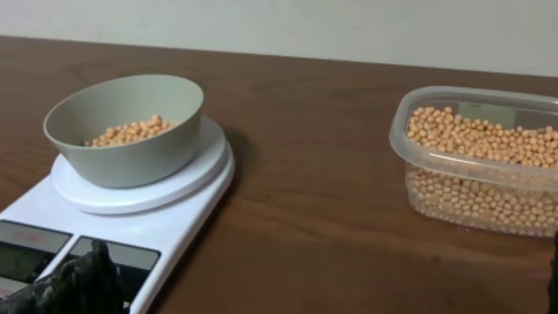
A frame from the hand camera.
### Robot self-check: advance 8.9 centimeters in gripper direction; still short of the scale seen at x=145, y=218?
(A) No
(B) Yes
(B) Yes

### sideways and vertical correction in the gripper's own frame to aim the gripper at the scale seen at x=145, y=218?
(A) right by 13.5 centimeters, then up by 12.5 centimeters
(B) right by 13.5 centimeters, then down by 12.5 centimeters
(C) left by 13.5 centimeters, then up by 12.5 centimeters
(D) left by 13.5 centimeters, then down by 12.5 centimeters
(D) left by 13.5 centimeters, then down by 12.5 centimeters

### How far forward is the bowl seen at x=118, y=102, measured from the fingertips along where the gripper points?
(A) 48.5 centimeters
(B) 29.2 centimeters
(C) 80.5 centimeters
(B) 29.2 centimeters

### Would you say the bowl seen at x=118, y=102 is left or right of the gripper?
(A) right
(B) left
(B) left

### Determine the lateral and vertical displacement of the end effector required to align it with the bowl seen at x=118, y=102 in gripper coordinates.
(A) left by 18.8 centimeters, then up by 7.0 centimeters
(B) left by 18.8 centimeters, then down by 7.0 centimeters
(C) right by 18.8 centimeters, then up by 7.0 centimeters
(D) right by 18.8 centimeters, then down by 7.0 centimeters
(B) left by 18.8 centimeters, then down by 7.0 centimeters

